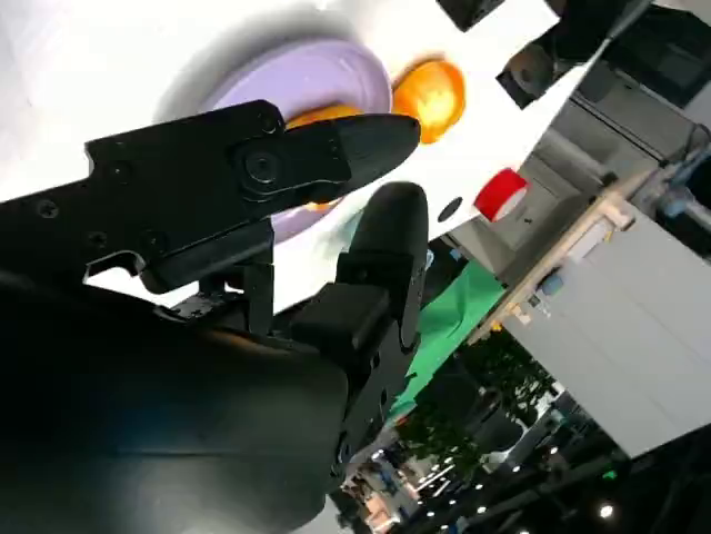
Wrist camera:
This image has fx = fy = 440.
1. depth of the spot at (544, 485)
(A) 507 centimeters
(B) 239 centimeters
(A) 507 centimeters
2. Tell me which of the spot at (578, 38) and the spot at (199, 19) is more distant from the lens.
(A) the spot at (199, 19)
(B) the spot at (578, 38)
(A) the spot at (199, 19)
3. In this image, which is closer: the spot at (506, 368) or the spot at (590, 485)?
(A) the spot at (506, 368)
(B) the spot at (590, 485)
(A) the spot at (506, 368)
